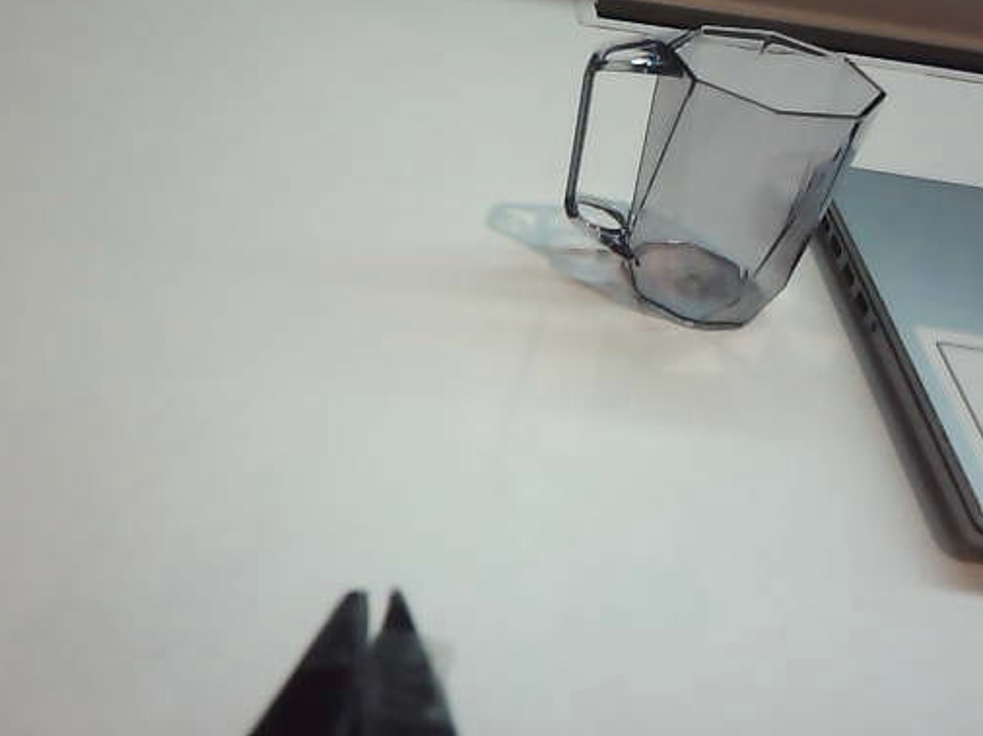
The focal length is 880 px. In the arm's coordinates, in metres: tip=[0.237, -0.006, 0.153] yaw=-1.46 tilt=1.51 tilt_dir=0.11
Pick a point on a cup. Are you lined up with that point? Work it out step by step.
Cup: at (727, 175)
Going straight down, the gripper lands: below the picture
Offset right in the picture ≈ 0.109 m
Offset up in the picture ≈ 0.231 m
Picture right, in the arm's axes = (cos(yaw), sin(yaw)) = (cos(-1.46), sin(-1.46)) = (0.111, -0.994)
Picture up, in the arm's axes = (-sin(yaw), cos(yaw)) = (0.994, 0.111)
Move = offset right × picture right + offset up × picture up = 0.109 × (0.111, -0.994) + 0.231 × (0.994, 0.111) = (0.242, -0.083) m
Target = tip + move = (0.237, -0.006) + (0.242, -0.083) = (0.479, -0.089) m
Length of the move = √(0.242² + (-0.083)²) = 0.256 m
Lined up (within 0.02 m)? 0.256 ≥ 0.02, so no
